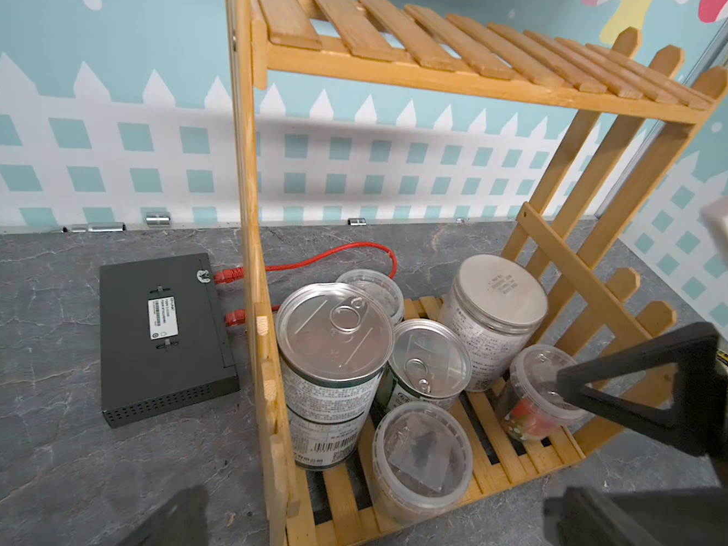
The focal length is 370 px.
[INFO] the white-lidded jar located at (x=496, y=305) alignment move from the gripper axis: 0.10 metres to the right / 0.05 metres down
